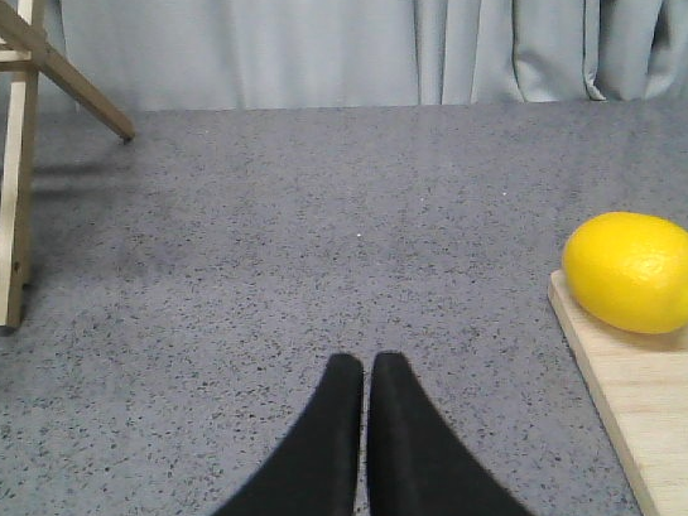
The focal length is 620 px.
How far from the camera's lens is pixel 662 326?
13.15 inches

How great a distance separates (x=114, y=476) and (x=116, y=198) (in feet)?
0.923

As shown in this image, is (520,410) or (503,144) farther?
(503,144)

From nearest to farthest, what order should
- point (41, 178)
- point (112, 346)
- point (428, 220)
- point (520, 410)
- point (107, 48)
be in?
point (520, 410) → point (112, 346) → point (428, 220) → point (41, 178) → point (107, 48)

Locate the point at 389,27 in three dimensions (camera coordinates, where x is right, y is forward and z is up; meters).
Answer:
(0.047, 0.635, 0.240)

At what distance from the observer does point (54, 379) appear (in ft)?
1.245

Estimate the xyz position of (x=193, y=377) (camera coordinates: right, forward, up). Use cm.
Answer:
(-8.8, 37.5, -7.0)

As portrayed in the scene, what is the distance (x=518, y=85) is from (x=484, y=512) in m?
0.679

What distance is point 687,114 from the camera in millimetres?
648

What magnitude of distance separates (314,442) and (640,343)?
32.6cm

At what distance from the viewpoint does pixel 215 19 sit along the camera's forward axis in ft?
2.077

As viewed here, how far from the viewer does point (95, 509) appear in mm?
312

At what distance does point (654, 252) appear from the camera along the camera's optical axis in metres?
0.327

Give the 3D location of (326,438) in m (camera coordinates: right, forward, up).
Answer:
(-0.002, 0.085, -0.024)

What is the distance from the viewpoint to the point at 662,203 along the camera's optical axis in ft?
1.669

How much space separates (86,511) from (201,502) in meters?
0.054

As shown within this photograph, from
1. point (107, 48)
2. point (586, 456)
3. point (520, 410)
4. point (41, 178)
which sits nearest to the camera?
point (586, 456)

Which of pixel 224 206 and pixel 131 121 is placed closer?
pixel 224 206

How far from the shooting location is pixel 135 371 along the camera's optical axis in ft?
1.251

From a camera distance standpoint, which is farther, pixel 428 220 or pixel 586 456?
pixel 428 220

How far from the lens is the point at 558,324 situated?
39.8 cm

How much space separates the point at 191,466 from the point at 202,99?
46.1cm

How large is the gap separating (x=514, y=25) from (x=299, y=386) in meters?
0.475
